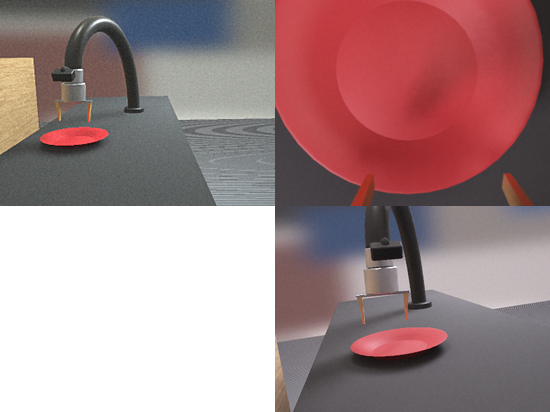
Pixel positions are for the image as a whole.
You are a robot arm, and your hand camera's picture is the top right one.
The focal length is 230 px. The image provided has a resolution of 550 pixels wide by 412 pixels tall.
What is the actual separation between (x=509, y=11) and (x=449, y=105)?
3.19 inches

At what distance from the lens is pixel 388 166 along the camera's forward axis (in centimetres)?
20.1

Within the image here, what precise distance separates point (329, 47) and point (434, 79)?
8.2cm

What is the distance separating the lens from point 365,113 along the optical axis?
196mm

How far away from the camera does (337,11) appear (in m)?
0.166

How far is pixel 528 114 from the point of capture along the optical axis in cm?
17.6

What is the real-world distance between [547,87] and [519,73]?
40 millimetres

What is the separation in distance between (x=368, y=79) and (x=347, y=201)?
0.127 meters

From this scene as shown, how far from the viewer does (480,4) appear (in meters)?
0.161

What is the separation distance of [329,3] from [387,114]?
0.299ft

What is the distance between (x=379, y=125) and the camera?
19.9 centimetres

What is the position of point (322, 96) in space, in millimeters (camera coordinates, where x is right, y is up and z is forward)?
(-70, 5, 186)

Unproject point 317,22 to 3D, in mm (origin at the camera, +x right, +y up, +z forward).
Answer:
(-65, 55, 166)

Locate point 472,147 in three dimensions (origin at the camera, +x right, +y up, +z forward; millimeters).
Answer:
(50, -38, 194)

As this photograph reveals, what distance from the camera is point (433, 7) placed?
0.554ft

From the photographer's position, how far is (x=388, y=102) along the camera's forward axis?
0.193m

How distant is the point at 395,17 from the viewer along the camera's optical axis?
0.171 metres
